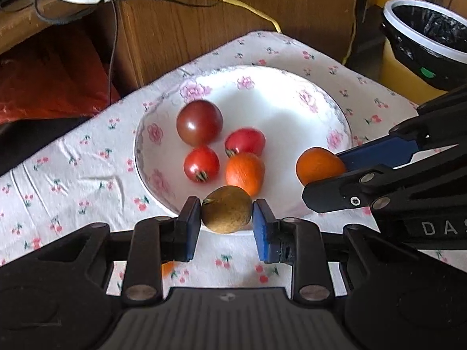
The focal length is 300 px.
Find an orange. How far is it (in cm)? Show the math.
Position in the image: (245, 173)
Opposite edges: (227, 163), (263, 180)
Apparent size = sqrt((263 - 227)^2 + (180 - 163)^2) = 40 px
Physical size ≈ 2.9 cm
Depth = focal length * physical size / apparent size = 300 * 2.9 / 40 = 21.8 cm
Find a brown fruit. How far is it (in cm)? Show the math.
Position in the image: (226, 210)
Opposite edges: (226, 185), (226, 233)
Apparent size = 233 - 185 = 48 px
Physical size ≈ 2.6 cm
Depth = focal length * physical size / apparent size = 300 * 2.6 / 48 = 16.2 cm
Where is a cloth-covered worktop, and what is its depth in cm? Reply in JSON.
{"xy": [74, 162], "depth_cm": 25.9}
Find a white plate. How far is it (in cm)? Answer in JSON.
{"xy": [309, 98], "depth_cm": 27.9}
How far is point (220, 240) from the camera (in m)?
0.215
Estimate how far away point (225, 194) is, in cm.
15.4
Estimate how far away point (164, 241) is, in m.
0.104
